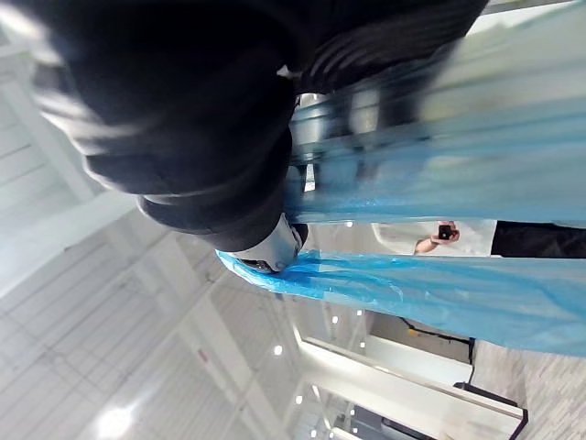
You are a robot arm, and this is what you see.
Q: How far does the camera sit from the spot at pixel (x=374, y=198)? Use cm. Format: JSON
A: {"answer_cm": 11}
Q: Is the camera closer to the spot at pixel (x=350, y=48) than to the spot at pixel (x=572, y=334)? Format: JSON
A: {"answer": true}
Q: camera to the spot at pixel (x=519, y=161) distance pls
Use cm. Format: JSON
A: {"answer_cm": 12}
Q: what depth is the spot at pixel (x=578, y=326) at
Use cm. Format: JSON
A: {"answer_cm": 12}
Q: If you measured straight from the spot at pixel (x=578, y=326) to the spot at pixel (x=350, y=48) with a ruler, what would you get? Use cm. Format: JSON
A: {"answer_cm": 16}
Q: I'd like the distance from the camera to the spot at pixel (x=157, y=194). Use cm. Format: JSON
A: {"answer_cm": 7}
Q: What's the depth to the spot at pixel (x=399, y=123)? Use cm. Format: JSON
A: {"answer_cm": 10}
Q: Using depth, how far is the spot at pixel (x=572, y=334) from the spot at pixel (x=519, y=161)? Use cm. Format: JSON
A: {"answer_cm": 8}
